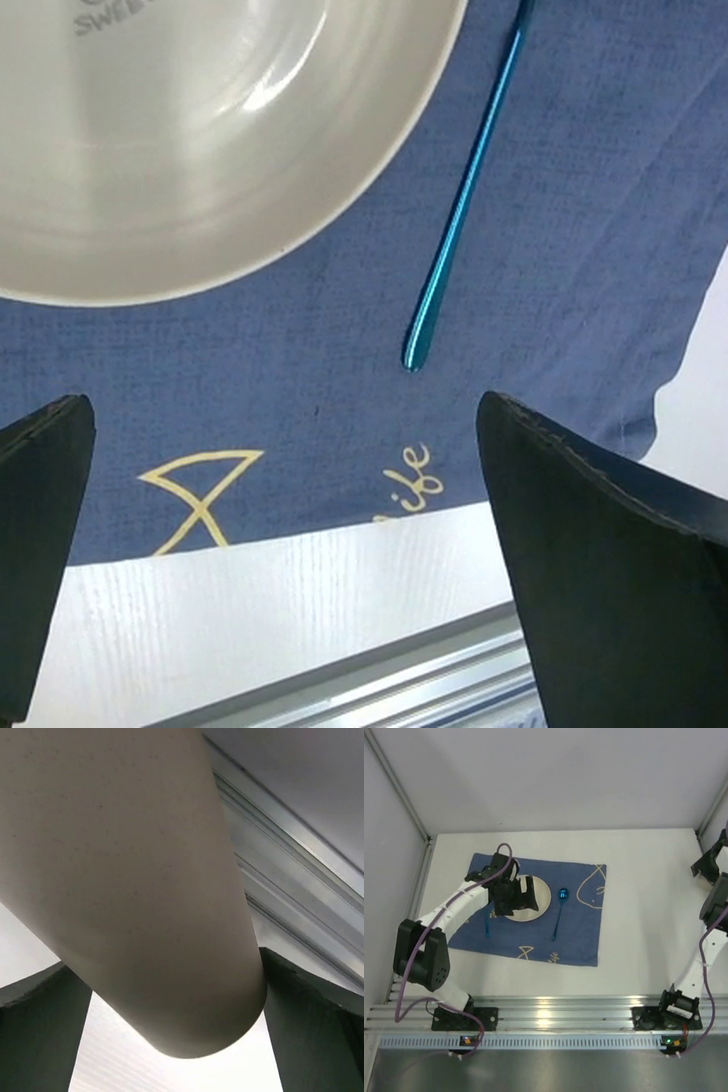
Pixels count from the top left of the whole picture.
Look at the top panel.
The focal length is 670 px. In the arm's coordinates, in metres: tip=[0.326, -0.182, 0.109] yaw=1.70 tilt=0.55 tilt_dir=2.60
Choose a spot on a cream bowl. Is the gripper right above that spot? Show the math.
Cream bowl: pixel (150, 129)
Spot straight below the gripper: (209, 298)
Error right in the picture ≈ -0.011 m
Error up in the picture ≈ 0.048 m
Picture right, in the arm's axes = (cos(yaw), sin(yaw)) = (cos(1.70), sin(1.70)) = (-0.129, 0.992)
Picture up, in the arm's axes = (-sin(yaw), cos(yaw)) = (-0.992, -0.129)
Move = error right × picture right + error up × picture up = -0.011 × (-0.129, 0.992) + 0.048 × (-0.992, -0.129) = (-0.046, -0.017) m
Goal = tip + move = (0.326, -0.182) + (-0.046, -0.017) = (0.280, -0.199) m
Length of the move = √((-0.046)² + (-0.017)²) = 0.049 m
Lined up (within 0.02 m)? 0.049 ≥ 0.02, so no
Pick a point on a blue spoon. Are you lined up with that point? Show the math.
Blue spoon: pixel (474, 184)
Spot straight below the gripper: (209, 298)
Error right in the picture ≈ 0.107 m
Error up in the picture ≈ 0.019 m
Picture right, in the arm's axes = (cos(yaw), sin(yaw)) = (cos(1.70), sin(1.70)) = (-0.129, 0.992)
Picture up, in the arm's axes = (-sin(yaw), cos(yaw)) = (-0.992, -0.129)
Move = error right × picture right + error up × picture up = 0.107 × (-0.129, 0.992) + 0.019 × (-0.992, -0.129) = (-0.033, 0.104) m
Goal = tip + move = (0.326, -0.182) + (-0.033, 0.104) = (0.293, -0.078) m
Length of the move = √((-0.033)² + 0.104²) = 0.109 m
Lined up (within 0.02 m)? 0.109 ≥ 0.02, so no
